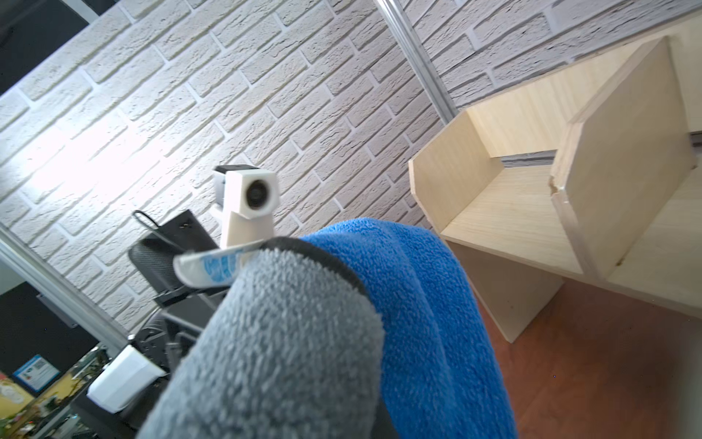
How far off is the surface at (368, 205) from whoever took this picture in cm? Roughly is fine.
74 centimeters
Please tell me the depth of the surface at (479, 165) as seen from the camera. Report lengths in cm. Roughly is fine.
40 centimeters
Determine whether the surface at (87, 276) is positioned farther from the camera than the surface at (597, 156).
Yes
